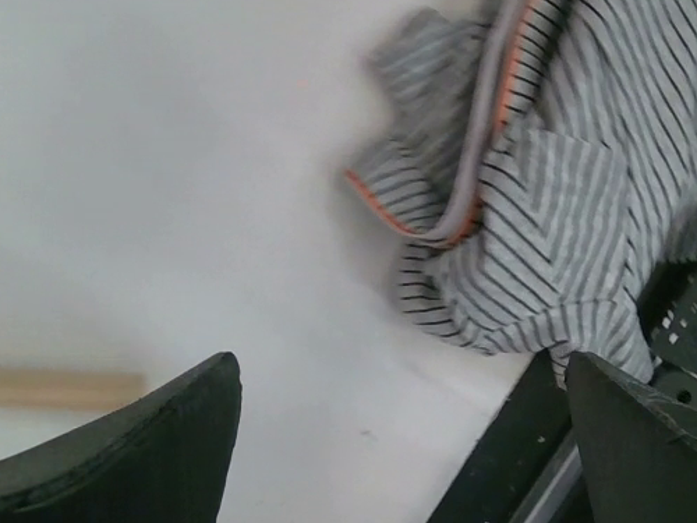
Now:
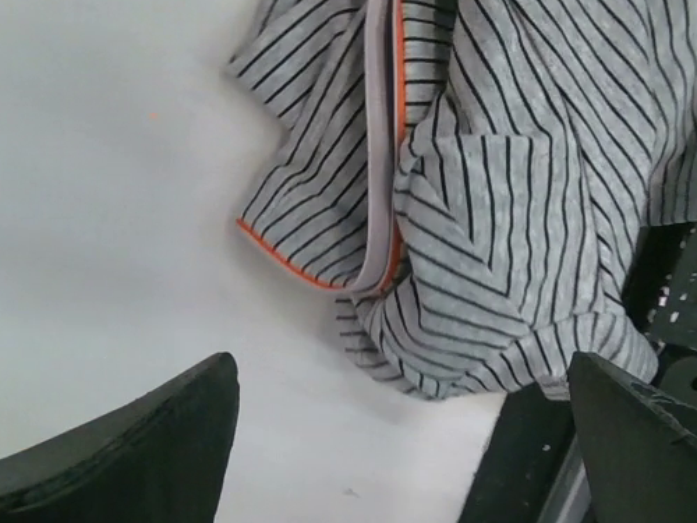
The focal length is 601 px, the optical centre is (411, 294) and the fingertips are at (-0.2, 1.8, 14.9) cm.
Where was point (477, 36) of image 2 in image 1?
[570, 68]
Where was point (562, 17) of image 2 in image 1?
[634, 71]
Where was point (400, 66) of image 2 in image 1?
[508, 78]
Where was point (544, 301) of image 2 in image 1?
[576, 281]
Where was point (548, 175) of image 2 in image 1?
[602, 178]
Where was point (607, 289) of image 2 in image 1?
[626, 284]
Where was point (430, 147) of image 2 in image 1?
[520, 135]
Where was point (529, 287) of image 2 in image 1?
[568, 264]
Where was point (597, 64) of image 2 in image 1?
[653, 112]
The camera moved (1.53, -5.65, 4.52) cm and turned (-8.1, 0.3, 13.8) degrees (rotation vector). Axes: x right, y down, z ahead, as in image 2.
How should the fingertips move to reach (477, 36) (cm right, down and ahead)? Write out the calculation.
Match in image 1: (570, 68)
Lens distortion: small
With the camera's turn undone = (570, 68) rotated by (8.1, -0.3, -13.8) degrees = (505, -68)
Disparity in y = -68 − 36 = -104 px
Pixels from centre = -68 − 294 = -362 px
Depth = (focal length × move down − pixels from centre × move ahead) / disparity = (601 × (-5.65) − (-362) × 4.52) / (-104) = (-3395.65 − (-1636.24)) / (-104) = -1759.41 / (-104) = 16.9 cm
Right of the camera = (x − centre x) × depth / focal length = (477 − 411) × 16.9 / 601 = 1.9 cm
Down from the camera = (y − centre y) × depth / focal length = (36 − 294) × 16.9 / 601 = -7.3 cm
Offset = (right, down, depth) − fingertips = (1.9, -7.3, 16.9) − (-0.2, 1.8, 14.9) = (2.1, -9.1, 2.0) cm
Is that point where the fingertips would close? no
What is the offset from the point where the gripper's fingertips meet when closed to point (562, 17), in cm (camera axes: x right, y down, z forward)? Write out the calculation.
Match in image 1: (634, 71)
Lens distortion: small
With the camera's turn undone = (634, 71) rotated by (8.1, -0.3, -13.8) degrees = (572, -82)
Disparity in y = -82 − 17 = -99 px
Pixels from centre = -82 − 294 = -376 px
Depth = (focal length × move down − pixels from centre × move ahead) / disparity = (601 × (-5.65) − (-376) × 4.52) / (-99) = (-3395.65 − (-1699.52)) / (-99) = -1696.13 / (-99) = 17.1 cm
Right of the camera = (x − centre x) × depth / focal length = (562 − 411) × 17.1 / 601 = 4.3 cm
Down from the camera = (y − centre y) × depth / focal length = (17 − 294) × 17.1 / 601 = -7.9 cm
Offset = (right, down, depth) − fingertips = (4.3, -7.9, 17.1) − (-0.2, 1.8, 14.9) = (4.5, -9.7, 2.2) cm
Is that point where the fingertips would close? no
